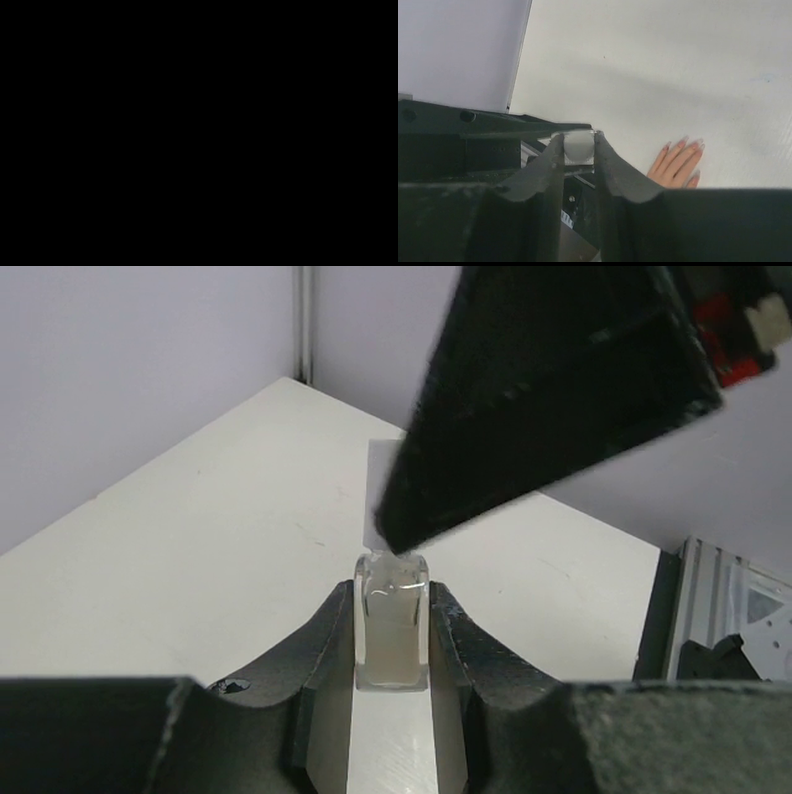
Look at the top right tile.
How far is the fingertip position from the pale cap located at <579, 147>, in cm? Reply in plain English. Measured at the fingertips, my distance to the pale cap located at <579, 147> is 2.2 cm.
